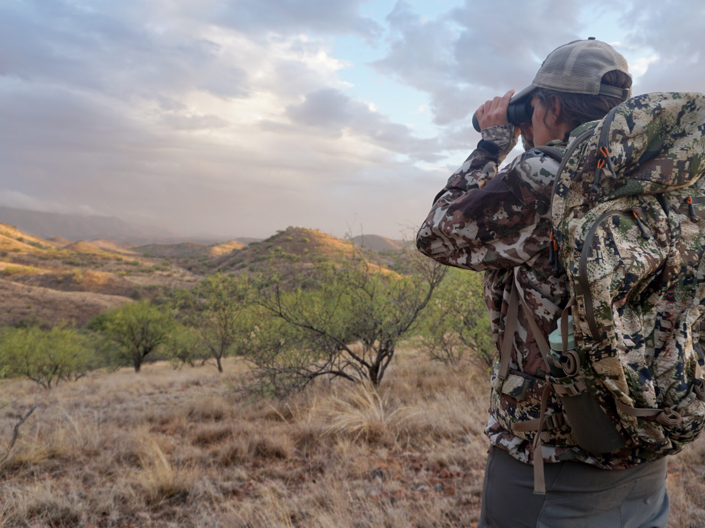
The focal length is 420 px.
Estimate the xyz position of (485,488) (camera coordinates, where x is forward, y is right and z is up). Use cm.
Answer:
(133, 42, -70)

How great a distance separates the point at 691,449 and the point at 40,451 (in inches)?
262

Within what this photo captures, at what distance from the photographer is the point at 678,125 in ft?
3.52

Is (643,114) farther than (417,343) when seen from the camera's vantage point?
No

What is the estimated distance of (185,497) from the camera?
12.8 ft

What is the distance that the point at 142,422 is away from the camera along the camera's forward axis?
21.4 ft

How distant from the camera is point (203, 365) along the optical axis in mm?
21899

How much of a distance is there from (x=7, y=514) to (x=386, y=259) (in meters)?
5.91

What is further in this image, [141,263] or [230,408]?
[141,263]

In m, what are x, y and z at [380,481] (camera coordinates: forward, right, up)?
(3.83, 0.25, -1.94)

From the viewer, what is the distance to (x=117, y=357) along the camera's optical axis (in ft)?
74.5

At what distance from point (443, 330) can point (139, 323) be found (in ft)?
59.0

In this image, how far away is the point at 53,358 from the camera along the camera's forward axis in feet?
59.6

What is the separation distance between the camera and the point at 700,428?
110 centimetres

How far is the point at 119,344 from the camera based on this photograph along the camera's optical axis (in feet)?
72.6

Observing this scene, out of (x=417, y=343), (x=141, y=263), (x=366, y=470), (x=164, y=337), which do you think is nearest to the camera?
(x=366, y=470)

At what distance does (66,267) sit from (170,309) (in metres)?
43.9

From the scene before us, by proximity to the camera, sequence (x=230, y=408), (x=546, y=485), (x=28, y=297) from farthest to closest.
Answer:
1. (x=28, y=297)
2. (x=230, y=408)
3. (x=546, y=485)

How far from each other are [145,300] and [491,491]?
24776 millimetres

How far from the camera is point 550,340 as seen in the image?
3.52 feet

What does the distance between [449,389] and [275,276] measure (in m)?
3.36

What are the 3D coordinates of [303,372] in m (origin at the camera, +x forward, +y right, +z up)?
(7.26, -0.81, -1.82)

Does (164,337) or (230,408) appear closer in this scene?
(230,408)
